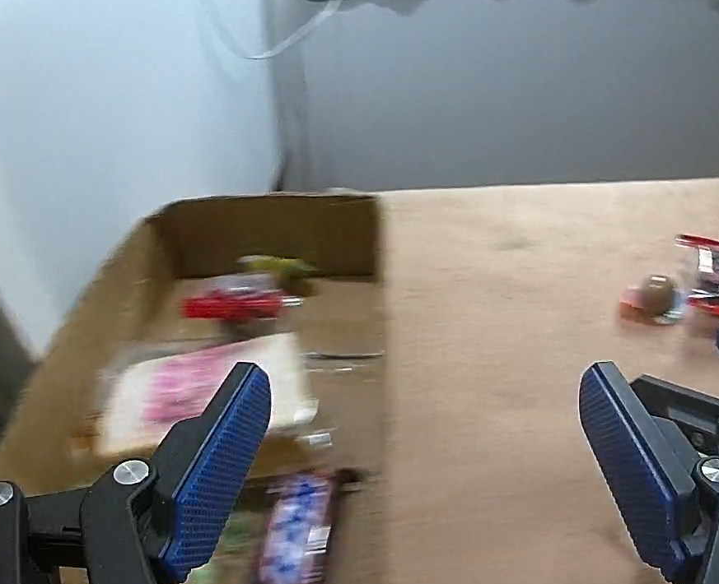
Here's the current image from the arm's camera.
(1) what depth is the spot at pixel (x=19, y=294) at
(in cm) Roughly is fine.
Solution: That's 21 cm.
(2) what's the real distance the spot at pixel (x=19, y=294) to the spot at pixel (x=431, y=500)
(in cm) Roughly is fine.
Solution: Roughly 22 cm.
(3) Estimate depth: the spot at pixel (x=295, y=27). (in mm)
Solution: Depth: 694 mm.
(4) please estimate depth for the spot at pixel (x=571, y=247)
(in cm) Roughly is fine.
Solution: It's 34 cm away.
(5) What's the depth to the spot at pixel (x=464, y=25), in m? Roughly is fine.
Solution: It's roughly 0.69 m from the lens.
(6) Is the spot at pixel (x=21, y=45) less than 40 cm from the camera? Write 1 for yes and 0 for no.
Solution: 1
